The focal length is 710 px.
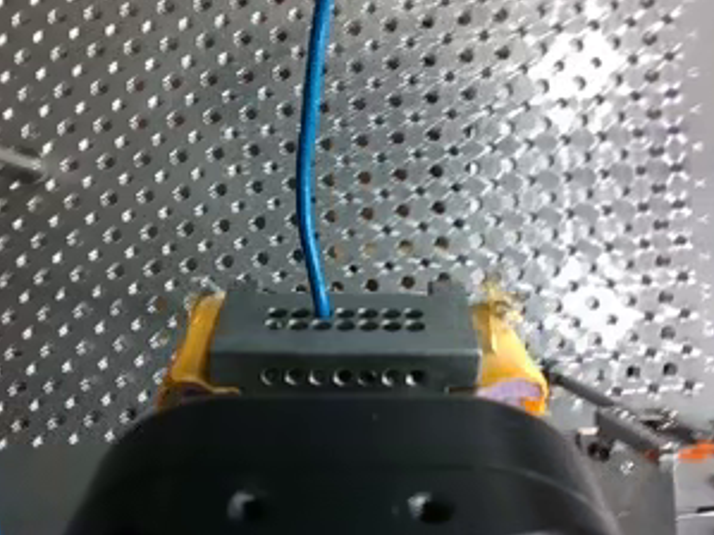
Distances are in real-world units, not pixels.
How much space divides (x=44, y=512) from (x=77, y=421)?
0.054 m

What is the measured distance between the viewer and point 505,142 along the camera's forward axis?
1.302 ft

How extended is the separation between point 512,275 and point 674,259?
0.089 meters

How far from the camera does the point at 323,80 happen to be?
39.4 centimetres

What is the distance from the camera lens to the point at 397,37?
0.395 m

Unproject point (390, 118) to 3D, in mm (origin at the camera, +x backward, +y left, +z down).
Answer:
(-395, -18, -82)

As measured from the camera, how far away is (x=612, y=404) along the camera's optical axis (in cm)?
31.6

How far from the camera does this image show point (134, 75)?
39.2cm

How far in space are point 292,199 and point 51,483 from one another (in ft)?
0.681

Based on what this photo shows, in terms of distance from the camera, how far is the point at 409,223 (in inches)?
15.61

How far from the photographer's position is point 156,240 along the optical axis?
394mm

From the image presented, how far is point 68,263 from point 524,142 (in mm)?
261

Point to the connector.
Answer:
(337,337)

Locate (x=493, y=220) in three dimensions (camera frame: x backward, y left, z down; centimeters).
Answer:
(-40.0, -7.6, -2.6)

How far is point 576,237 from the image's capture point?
399mm
